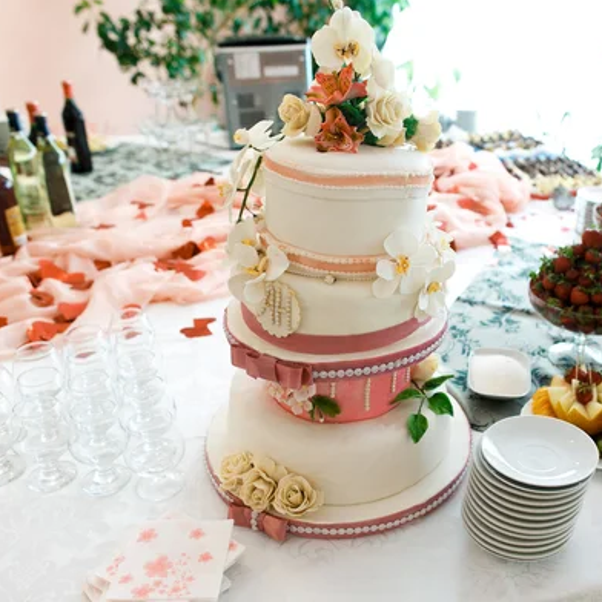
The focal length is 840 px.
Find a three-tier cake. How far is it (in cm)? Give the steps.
Position in the image: (335, 310)
Endpoints: (330, 536), (344, 11)
Size in pixels = sqrt((344 - 330)^2 + (536 - 11)^2) = 525 px
True size: about 61.3 cm
Depth = focal length * true size / size in pixels = 840 * 61.3 / 525 = 98.1 cm
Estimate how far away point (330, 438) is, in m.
1.011
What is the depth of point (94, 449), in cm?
104.7
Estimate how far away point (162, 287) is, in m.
1.502
